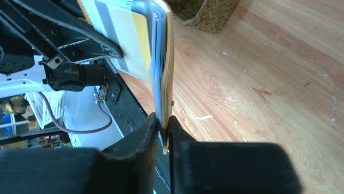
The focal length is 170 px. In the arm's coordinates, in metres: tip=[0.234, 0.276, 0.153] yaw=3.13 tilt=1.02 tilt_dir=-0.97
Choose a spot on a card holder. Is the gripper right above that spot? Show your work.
Card holder: pixel (166, 77)
Spot straight below the gripper: (233, 100)
Offset right in the picture ≈ 0.028 m (measured parallel to the ground, though from here the point appears left of the landing spot)
Offset up in the picture ≈ 0.033 m
Picture right, in the arm's axes = (cos(yaw), sin(yaw)) = (cos(3.13), sin(3.13)) = (-1.000, 0.012)
Picture up, in the arm's axes = (-sin(yaw), cos(yaw)) = (-0.012, -1.000)
Move = offset right · picture right + offset up · picture up = 0.028 · (-1.000, 0.012) + 0.033 · (-0.012, -1.000) = (-0.028, -0.033) m
Goal = tip + move = (0.234, 0.276) + (-0.028, -0.033) = (0.206, 0.243) m
Distance to move = √((-0.028)² + (-0.033)²) = 0.043 m
Lined up (within 0.02 m)? 0.043 ≥ 0.02, so no
